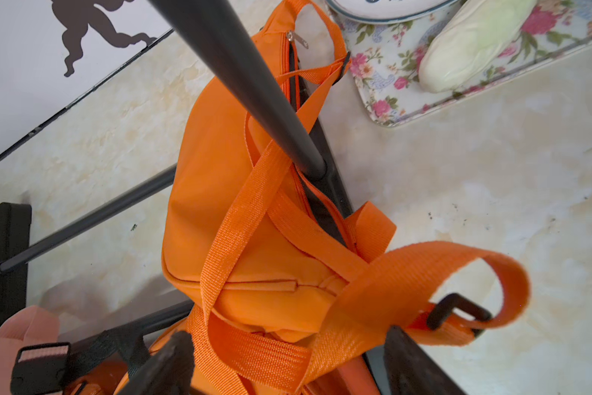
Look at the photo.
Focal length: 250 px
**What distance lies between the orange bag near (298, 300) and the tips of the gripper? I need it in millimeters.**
~65 mm

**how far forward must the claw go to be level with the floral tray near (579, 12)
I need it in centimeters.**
~21.7 cm

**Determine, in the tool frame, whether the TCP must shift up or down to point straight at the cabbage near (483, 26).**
Up

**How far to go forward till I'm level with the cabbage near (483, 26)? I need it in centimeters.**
~20.6 cm

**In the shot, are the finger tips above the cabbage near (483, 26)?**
No

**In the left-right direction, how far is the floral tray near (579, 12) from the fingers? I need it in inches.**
10.4 in right

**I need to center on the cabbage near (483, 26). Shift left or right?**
Right

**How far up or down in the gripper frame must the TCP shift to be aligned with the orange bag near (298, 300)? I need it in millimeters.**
36 mm down

